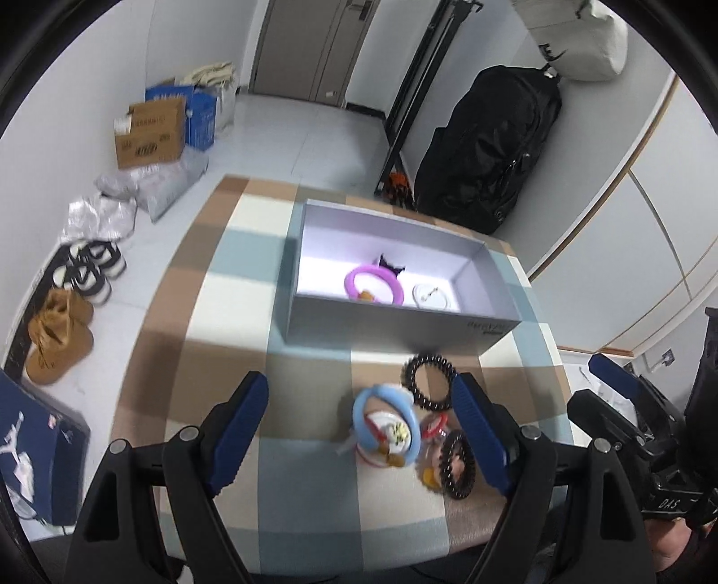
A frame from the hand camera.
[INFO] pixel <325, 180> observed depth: 114 cm
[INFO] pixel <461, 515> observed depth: 15 cm
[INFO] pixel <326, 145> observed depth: 137 cm
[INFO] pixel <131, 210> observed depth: 67 cm
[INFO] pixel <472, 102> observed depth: 43 cm
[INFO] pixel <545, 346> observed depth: 29 cm
